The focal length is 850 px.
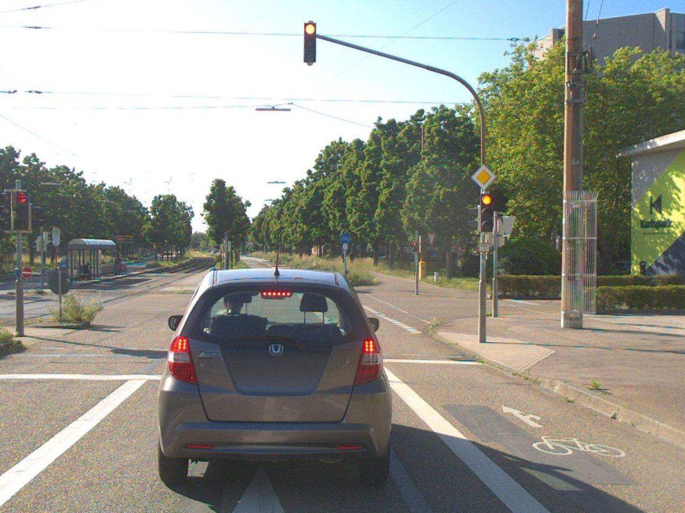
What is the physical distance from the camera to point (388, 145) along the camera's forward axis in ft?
221

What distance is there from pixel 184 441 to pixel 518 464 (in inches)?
108

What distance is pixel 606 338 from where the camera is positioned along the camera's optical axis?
19.1m

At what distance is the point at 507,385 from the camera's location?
12192 millimetres

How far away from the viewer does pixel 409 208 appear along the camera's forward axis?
5604cm

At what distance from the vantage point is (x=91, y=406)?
371 inches

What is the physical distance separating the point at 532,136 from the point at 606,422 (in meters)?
48.1

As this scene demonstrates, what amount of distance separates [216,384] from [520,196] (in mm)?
52971

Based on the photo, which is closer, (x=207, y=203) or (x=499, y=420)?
(x=499, y=420)

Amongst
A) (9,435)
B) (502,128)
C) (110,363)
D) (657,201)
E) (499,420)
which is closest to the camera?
(9,435)

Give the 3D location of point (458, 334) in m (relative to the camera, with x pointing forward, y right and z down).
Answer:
(21.28, 2.88, 1.84)

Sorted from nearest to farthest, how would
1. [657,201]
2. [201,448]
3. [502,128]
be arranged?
[201,448]
[657,201]
[502,128]

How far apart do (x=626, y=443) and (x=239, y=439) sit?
13.7ft

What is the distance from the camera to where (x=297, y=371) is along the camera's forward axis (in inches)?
227

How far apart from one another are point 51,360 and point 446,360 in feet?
22.5

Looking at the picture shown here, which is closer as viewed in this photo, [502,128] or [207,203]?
[207,203]

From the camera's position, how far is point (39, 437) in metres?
7.67

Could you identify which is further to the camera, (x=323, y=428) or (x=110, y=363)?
(x=110, y=363)

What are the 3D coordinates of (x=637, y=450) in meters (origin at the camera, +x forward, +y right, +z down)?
(7.81, 2.65, 1.67)

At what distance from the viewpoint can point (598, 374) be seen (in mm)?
12480

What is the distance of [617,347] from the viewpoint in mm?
17230

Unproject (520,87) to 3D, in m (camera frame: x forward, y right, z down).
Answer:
(56.45, 11.59, -10.50)

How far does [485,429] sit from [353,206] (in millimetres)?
68541
